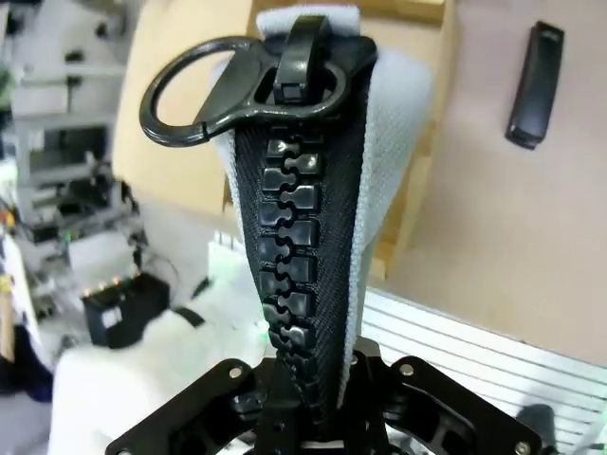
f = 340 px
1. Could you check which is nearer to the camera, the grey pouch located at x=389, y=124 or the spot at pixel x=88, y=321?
the grey pouch located at x=389, y=124
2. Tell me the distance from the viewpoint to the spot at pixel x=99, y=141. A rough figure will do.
1.8 m
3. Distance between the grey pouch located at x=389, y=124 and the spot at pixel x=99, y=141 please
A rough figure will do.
2.3 m
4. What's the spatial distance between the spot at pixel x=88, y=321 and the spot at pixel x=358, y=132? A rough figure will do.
2.2 m
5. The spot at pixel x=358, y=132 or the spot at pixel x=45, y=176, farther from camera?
the spot at pixel x=45, y=176
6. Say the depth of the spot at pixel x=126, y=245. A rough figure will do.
2.1 m
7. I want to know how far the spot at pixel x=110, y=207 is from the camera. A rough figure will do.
2.0 m
